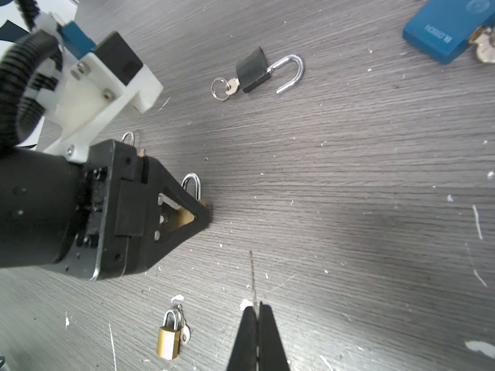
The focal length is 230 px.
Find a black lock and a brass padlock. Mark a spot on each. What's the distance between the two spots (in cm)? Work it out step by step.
Black lock: pixel (252, 73), depth ≈ 21.3 cm
Brass padlock: pixel (168, 332), depth ≈ 20.1 cm
Gap across the image ≈ 22.8 cm
Depth gap = 21.3 − 20.1 = 1.2 cm
Straight-line distance = √(gap across the image² + depth gap²) = √(22.8² + 1.2²) = 22.8 cm
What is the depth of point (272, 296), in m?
0.17
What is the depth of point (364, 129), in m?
0.16
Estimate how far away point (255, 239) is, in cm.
18.8
